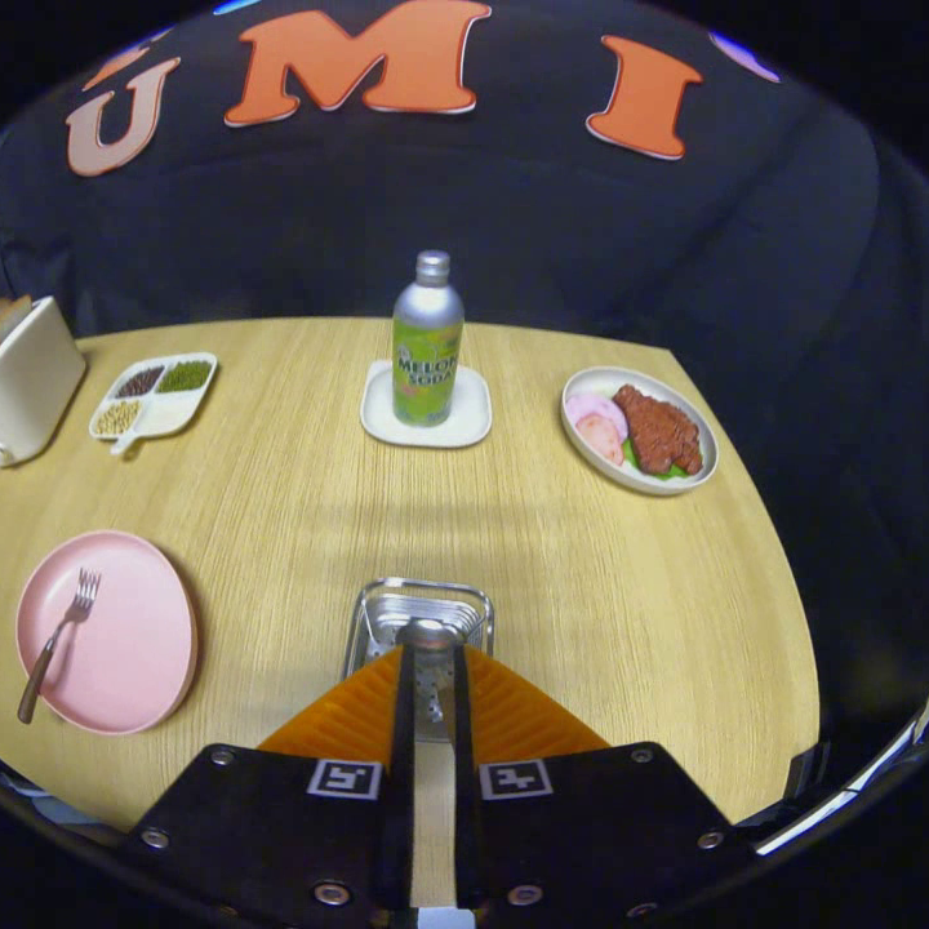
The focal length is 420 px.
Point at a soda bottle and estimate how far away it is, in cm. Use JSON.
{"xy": [429, 342], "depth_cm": 33.4}
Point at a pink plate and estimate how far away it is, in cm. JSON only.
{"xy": [132, 652], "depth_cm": 24.8}
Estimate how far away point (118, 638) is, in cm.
25.3
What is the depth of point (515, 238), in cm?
51.0
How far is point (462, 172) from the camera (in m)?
0.42
